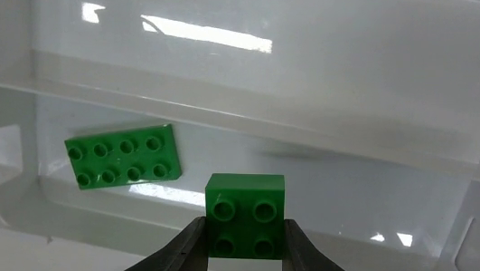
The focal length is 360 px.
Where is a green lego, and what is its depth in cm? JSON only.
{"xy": [244, 204], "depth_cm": 14.0}
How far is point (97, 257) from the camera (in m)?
0.248
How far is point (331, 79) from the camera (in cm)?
18.9
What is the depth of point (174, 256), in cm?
9.9
